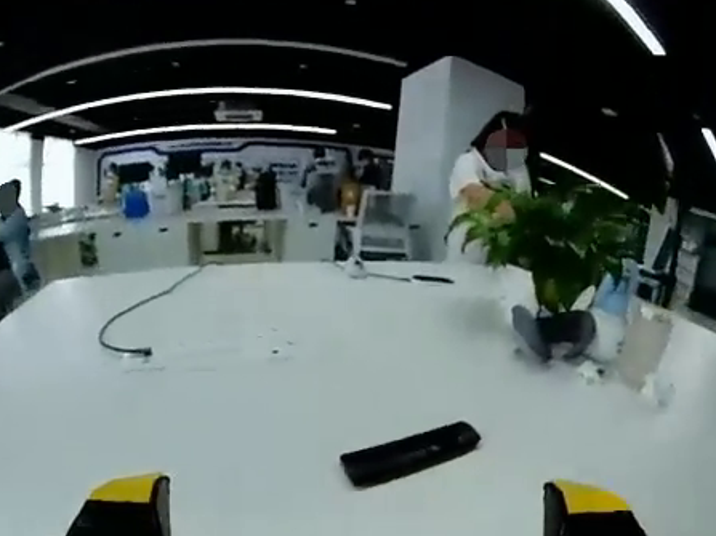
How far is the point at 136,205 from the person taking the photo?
2.66 meters

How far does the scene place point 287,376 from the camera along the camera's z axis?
0.43m

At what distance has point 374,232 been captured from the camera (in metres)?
2.70

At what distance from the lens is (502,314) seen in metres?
0.73

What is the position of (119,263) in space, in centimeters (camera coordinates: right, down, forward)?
(-185.6, -10.2, 217.0)

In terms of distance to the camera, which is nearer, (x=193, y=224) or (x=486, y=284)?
(x=486, y=284)

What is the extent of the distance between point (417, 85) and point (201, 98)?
3.02m

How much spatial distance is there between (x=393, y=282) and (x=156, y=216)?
8.310ft

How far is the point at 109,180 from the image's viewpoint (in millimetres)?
3388

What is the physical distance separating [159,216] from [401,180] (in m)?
2.44

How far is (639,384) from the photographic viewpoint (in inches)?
15.78

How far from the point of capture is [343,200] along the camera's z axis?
3.01m

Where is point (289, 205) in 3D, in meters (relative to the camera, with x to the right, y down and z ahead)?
(-0.668, -0.618, 3.232)

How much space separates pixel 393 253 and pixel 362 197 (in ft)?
1.70

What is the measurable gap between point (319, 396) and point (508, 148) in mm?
1329

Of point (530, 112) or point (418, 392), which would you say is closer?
point (418, 392)

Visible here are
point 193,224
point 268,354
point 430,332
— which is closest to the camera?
point 268,354

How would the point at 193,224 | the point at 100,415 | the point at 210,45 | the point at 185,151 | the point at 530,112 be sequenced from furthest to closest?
the point at 185,151, the point at 530,112, the point at 210,45, the point at 193,224, the point at 100,415

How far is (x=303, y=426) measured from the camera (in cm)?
33.4

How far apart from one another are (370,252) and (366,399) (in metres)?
2.32

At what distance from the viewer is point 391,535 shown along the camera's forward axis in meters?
0.20

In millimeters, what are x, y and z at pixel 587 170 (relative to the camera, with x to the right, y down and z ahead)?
(2934, -1377, 3547)
